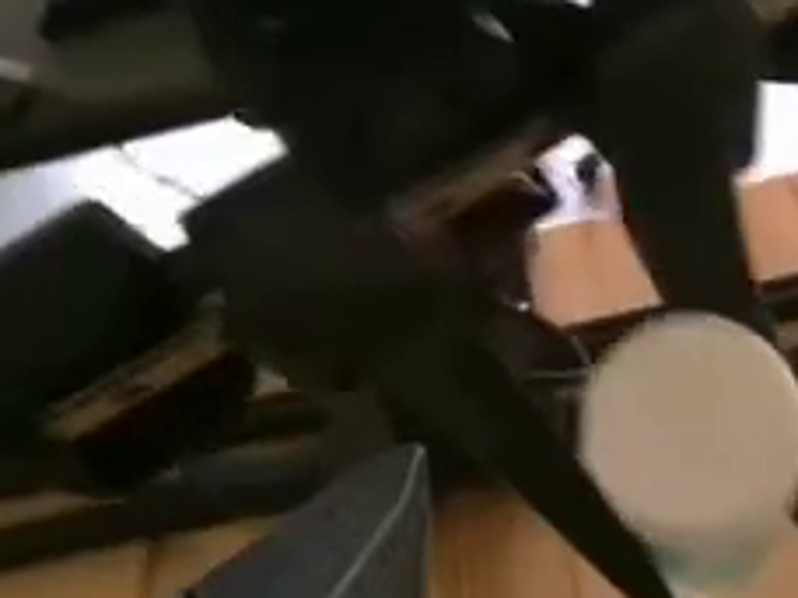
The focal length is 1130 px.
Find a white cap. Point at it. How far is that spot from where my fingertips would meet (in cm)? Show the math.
Where the fingertips would meet: at (670, 486), depth ≈ 10.9 cm
White cap: at (698, 414), depth ≈ 13.4 cm
Forward = object depth − fingertip depth = 13.4 − 10.9 = 2.5 cm
Right of the fingertips ≈ 0.6 cm
Down from the fingertips ≈ -0.4 cm
Distance = √(forward² + right² + down²) = √(2.5² + 0.6² + (-0.4)²) = 2.6 cm
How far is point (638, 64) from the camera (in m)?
0.179
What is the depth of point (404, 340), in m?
0.183
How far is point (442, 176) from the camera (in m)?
0.182
